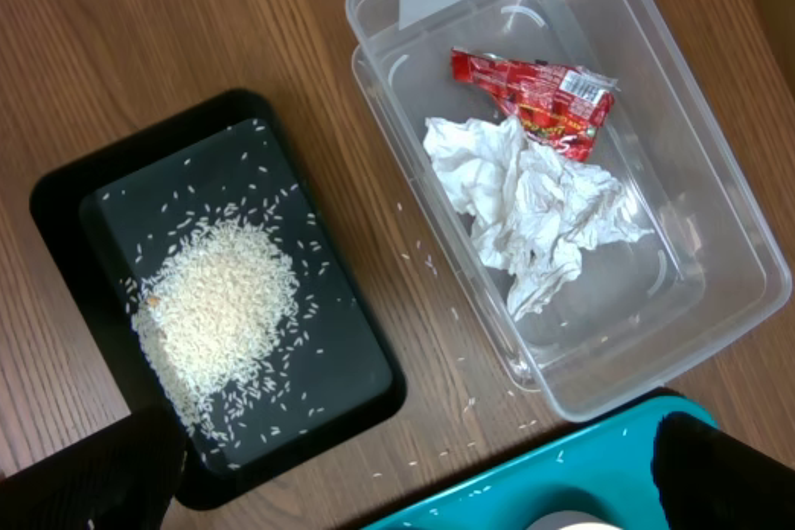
| horizontal and vertical TCP correction for the teal tray located at [587, 474] | Right by 14.1 cm; down by 27.6 cm. |
| the white napkin located at [542, 200] left/right of gripper | Right. |
| the white napkin located at [542, 200] axial distance ahead of gripper | 29.1 cm. |
| the teal tray located at [587, 474] ahead of fingertips along the approach axis | 22.3 cm. |
| TCP line-up move for the red shiny snack wrapper located at [559, 98] | Right by 10.9 cm; up by 1.4 cm. |
| forward reach from fingertips to the red shiny snack wrapper located at [559, 98] | 33.2 cm. |
| required lateral move for the black tray located at [343, 369] | Left. |
| the black tray located at [343, 369] depth along approach from the jaw tips | 25.1 cm. |
